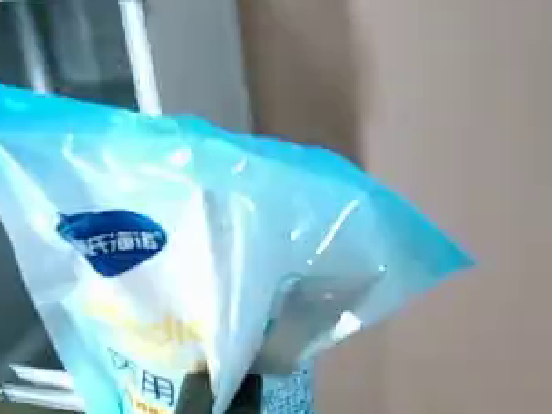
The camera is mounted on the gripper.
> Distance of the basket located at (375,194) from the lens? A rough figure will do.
This photo doesn't show any basket.
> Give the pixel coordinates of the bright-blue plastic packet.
(164,247)
